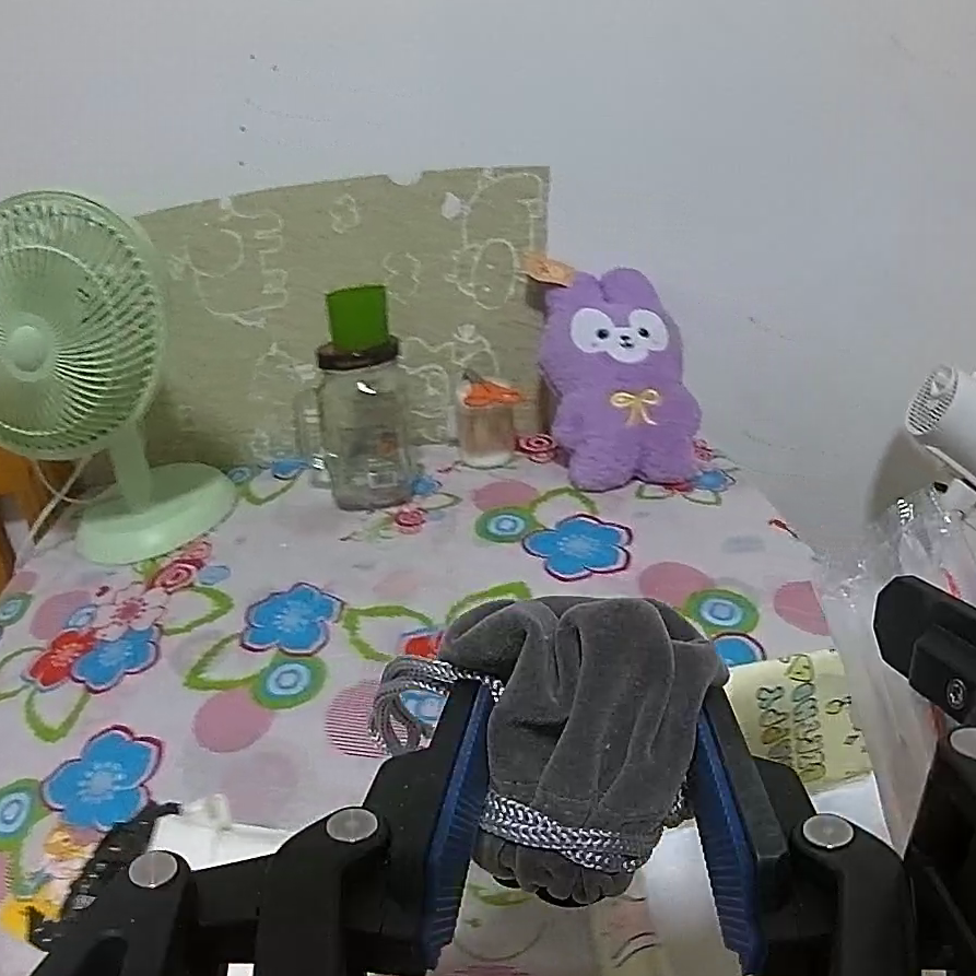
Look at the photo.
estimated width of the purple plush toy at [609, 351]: 11.6 centimeters
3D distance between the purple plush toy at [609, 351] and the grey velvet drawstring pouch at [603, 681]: 50.4 centimeters
